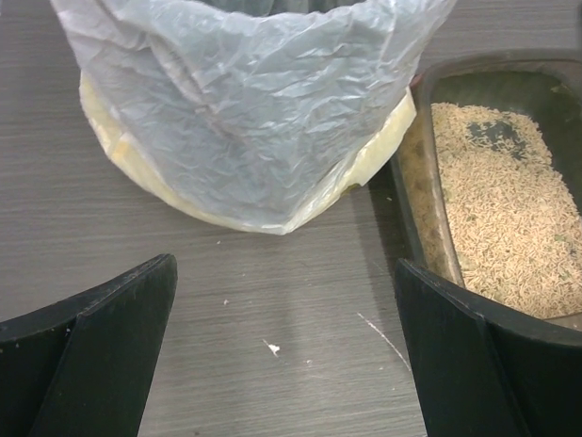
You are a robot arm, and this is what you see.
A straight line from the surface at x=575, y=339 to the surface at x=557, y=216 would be 45.5 centimetres long.
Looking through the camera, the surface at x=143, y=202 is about 41.1 centimetres away.
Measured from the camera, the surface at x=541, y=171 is 45.9 centimetres away.
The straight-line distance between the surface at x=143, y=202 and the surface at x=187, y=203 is 12.2 centimetres.
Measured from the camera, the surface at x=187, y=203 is 31.7 centimetres away.
